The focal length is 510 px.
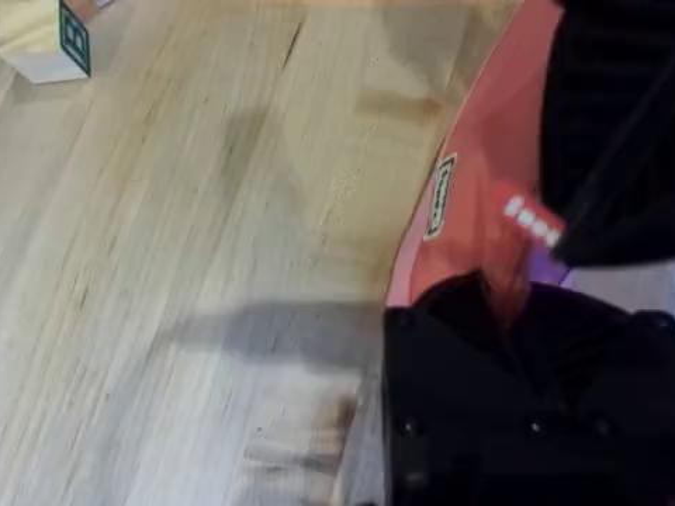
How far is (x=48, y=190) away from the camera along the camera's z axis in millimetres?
280

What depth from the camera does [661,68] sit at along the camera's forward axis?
0.321ft

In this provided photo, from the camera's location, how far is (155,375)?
0.837 feet

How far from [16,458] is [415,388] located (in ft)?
0.700

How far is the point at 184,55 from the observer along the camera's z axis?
0.295 meters

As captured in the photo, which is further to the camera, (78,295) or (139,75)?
(139,75)

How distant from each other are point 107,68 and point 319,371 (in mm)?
204

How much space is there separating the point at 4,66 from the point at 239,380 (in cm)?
21.8

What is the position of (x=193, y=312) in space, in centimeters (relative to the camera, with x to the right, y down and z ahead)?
(-7.2, 3.0, 26.1)

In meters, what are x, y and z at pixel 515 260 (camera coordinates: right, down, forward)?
(0.061, 0.003, 0.172)

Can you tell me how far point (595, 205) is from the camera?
0.372 feet

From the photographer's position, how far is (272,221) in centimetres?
27.1

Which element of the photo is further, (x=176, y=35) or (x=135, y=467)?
(x=176, y=35)

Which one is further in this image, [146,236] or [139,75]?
[139,75]

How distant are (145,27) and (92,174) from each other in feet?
0.298

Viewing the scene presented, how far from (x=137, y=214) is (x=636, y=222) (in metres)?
0.238

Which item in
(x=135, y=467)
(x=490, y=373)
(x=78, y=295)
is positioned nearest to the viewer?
(x=490, y=373)

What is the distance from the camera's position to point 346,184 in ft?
0.898

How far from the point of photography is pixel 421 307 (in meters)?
0.162

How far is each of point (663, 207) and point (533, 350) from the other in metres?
0.064

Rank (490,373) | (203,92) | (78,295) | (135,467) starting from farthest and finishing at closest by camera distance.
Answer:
(203,92) > (78,295) > (135,467) > (490,373)

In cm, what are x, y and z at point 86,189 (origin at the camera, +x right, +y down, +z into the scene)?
(-13.1, -3.3, 27.9)

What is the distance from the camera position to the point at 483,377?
0.446ft
